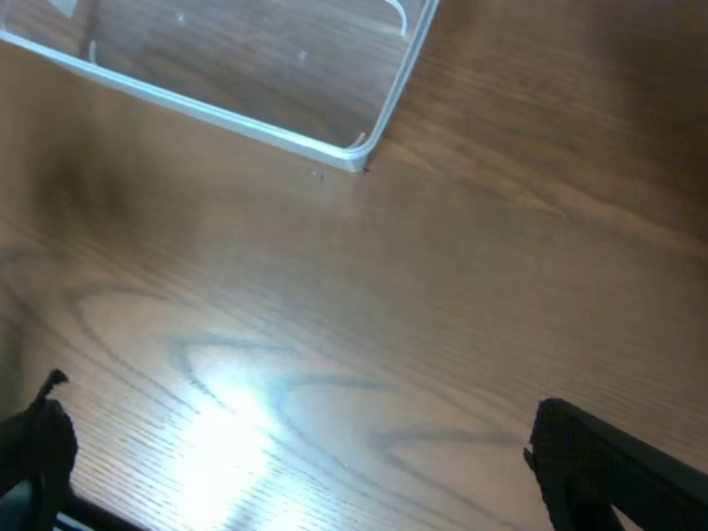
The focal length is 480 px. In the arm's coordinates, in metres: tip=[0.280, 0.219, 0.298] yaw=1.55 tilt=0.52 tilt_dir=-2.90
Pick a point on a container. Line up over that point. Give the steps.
Container: at (283, 68)
Where the gripper would land: (355, 332)
Gap right in the image: about -0.061 m
Gap up in the image: about 0.229 m
Image right, in the arm's axes = (cos(yaw), sin(yaw)) = (cos(1.55), sin(1.55)) = (0.021, 1.000)
Image up, in the arm's axes = (-sin(yaw), cos(yaw)) = (-1.000, 0.021)
Move = gap right * image right + gap up * image up = -0.061 * (0.021, 1.000) + 0.229 * (-1.000, 0.021) = (-0.230, -0.056) m
Target = tip + move = (0.280, 0.219) + (-0.230, -0.056) = (0.050, 0.163) m
Length of the move = sqrt((-0.230)^2 + (-0.056)^2) = 0.237 m
Already lined up (within 0.02 m)? 0.237 >= 0.02, so no
